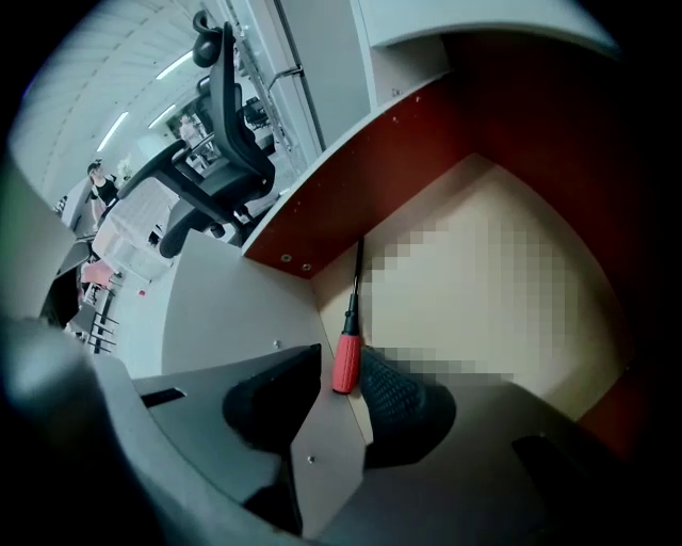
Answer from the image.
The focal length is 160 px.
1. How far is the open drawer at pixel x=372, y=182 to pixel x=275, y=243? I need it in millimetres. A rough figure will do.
112
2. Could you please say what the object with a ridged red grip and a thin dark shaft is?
A screwdriver.
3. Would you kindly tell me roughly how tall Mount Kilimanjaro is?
About 5,895 metres.
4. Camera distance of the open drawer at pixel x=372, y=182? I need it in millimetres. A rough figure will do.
138
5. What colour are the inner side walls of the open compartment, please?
Dark reddish-brown.
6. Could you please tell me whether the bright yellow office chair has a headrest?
Yes, but the chair is black.
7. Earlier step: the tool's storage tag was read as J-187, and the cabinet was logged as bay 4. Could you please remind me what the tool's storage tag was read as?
The tool's storage tag was read as J-187.
